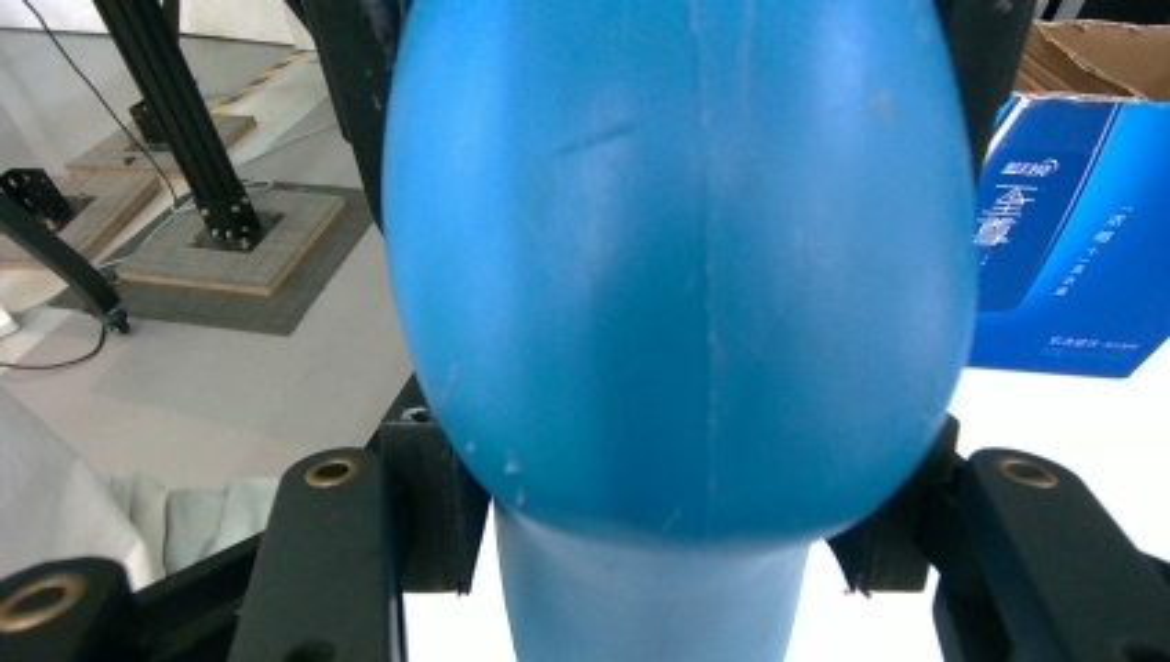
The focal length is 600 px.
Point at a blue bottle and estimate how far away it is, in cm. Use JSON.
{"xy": [680, 211], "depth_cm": 4.8}
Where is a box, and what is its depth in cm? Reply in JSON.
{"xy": [1074, 186], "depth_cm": 27.1}
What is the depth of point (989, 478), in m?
0.067
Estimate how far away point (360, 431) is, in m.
1.108
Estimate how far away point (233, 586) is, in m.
0.068
